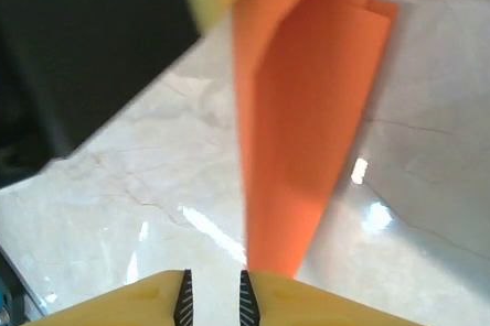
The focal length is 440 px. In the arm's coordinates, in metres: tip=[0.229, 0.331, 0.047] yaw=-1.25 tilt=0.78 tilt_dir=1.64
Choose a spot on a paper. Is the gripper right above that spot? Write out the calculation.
Paper: at (302, 115)
Where the gripper would land: (304, 231)
Offset right in the image ~ -0.002 m
Offset up in the image ~ 0.031 m
Image right, in the arm's axes = (cos(yaw), sin(yaw)) = (cos(-1.25), sin(-1.25)) = (0.315, -0.949)
Image up, in the arm's axes = (-sin(yaw), cos(yaw)) = (0.949, 0.315)
Move = offset right * image right + offset up * image up = -0.002 * (0.315, -0.949) + 0.031 * (0.949, 0.315) = (0.029, 0.012) m
Target = tip + move = (0.229, 0.331) + (0.029, 0.012) = (0.258, 0.343) m
Length of the move = sqrt(0.029**2 + 0.012**2) = 0.031 m
Lined up (within 0.02 m)? 0.031 >= 0.02, so no
